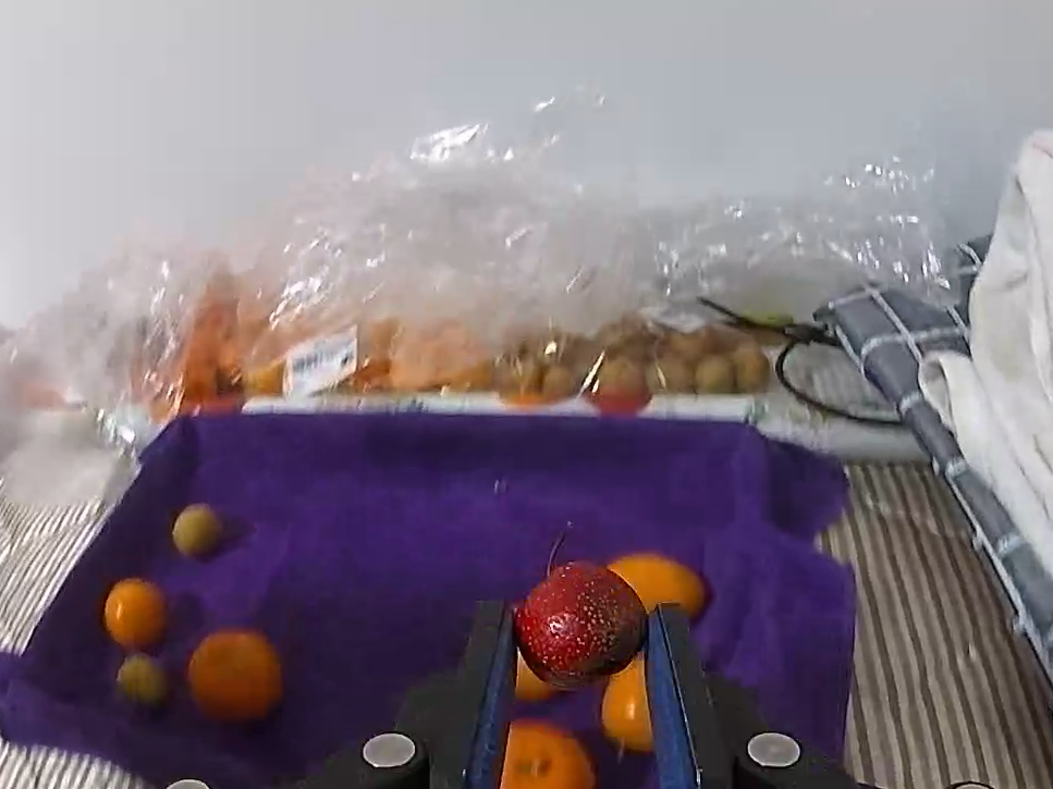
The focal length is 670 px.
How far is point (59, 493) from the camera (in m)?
0.377
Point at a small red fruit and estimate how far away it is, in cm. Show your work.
Pixel: (582, 623)
Edges: (535, 671), (624, 582)
Size in the image = √((624 − 535)² + (671 − 582)²) = 126 px
Physical size ≈ 2.2 cm
Depth = focal length × physical size ÷ size in the image = 670 × 2.2 ÷ 126 = 11.7 cm
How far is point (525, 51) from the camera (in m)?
0.374
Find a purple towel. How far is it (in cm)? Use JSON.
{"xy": [370, 529], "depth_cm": 32.5}
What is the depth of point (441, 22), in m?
0.363
